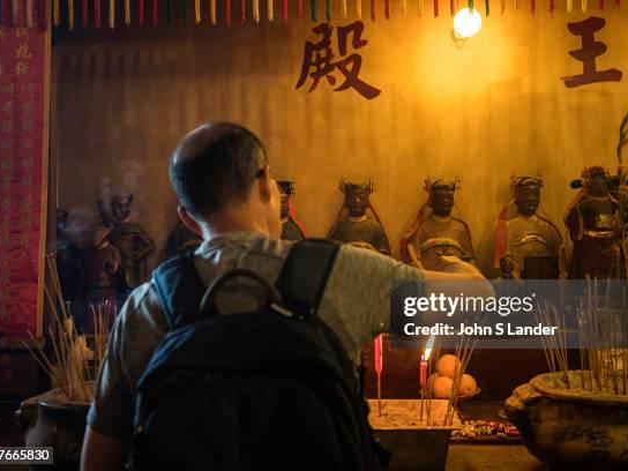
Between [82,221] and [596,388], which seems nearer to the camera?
[596,388]

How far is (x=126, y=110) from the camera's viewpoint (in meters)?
5.87

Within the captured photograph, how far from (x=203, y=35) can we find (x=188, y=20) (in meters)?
0.17

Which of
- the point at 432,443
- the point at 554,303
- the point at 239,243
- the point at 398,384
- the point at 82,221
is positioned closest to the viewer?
the point at 239,243

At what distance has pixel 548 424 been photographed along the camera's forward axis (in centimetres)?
219

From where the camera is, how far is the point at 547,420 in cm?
220

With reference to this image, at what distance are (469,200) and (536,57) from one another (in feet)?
4.34

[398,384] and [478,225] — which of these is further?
[478,225]

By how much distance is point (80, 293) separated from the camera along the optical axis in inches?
208

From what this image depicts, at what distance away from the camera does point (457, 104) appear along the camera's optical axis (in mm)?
5783

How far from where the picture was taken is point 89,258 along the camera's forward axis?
5.25 m

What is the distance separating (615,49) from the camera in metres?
5.70

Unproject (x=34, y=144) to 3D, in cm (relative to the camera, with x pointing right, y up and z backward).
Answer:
(-170, 55, -424)

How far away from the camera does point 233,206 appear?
3.85 feet

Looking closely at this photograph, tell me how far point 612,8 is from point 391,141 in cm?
212

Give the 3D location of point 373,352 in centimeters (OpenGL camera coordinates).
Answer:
(35, -68, -403)

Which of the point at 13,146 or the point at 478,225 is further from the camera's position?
the point at 478,225

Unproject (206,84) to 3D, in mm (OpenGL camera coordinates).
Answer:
(-907, 1267, -5838)

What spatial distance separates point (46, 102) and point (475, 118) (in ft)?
11.0

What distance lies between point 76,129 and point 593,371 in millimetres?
4755

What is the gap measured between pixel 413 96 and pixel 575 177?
4.91 ft

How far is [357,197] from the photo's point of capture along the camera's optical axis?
545 cm

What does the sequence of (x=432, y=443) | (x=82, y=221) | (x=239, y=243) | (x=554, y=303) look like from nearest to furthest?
(x=239, y=243)
(x=432, y=443)
(x=554, y=303)
(x=82, y=221)
